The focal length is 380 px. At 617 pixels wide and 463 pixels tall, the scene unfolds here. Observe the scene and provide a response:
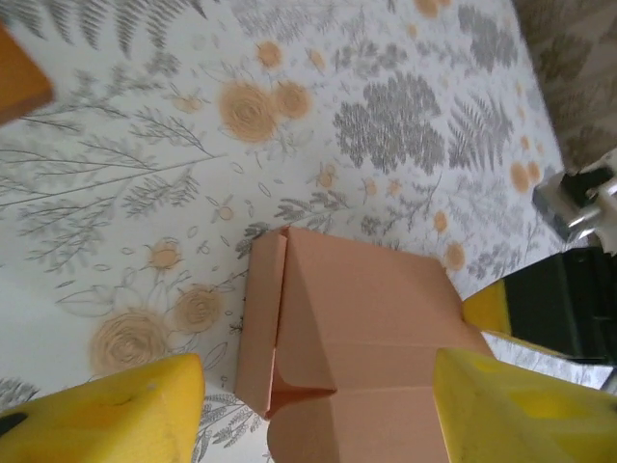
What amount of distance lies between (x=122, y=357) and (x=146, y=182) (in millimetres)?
102

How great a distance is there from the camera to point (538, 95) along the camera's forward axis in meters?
0.537

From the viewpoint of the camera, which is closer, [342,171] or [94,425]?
[94,425]

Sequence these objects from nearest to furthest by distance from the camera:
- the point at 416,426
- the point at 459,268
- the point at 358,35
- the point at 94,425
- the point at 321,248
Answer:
the point at 94,425
the point at 416,426
the point at 321,248
the point at 358,35
the point at 459,268

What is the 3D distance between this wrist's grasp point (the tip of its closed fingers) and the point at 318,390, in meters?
0.088

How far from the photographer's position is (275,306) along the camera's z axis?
21.0 cm

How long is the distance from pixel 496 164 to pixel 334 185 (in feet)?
0.817

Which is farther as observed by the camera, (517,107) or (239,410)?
(517,107)

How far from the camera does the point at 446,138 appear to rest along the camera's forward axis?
1.314 feet

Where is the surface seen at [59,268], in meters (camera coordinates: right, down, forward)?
(-0.134, 0.019, 0.197)

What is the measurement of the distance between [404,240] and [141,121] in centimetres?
23.2

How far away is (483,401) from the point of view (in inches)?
2.62

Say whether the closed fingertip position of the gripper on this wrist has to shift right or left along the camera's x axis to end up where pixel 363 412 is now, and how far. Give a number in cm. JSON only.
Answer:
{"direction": "right", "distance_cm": 2.1}

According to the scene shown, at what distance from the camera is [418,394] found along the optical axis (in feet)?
0.611

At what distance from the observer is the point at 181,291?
22.9cm

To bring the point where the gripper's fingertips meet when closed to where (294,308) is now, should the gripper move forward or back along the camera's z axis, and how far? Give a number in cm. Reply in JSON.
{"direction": "forward", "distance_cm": 10.7}

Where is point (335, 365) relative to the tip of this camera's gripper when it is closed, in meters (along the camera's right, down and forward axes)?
(0.009, 0.027, 0.081)

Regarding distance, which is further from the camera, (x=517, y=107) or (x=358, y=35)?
(x=517, y=107)

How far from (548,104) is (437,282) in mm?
483

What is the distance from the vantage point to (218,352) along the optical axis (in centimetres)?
23.5

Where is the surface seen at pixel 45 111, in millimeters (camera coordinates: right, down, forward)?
(-146, -66, 204)

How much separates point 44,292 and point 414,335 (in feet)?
0.659

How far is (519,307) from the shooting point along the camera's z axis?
0.224 m

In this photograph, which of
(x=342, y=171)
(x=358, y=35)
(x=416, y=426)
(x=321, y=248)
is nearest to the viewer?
(x=416, y=426)

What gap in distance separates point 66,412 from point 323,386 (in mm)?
121

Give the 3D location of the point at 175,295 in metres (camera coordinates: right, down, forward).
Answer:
(-0.082, 0.038, 0.227)

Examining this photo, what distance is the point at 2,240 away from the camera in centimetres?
18.6
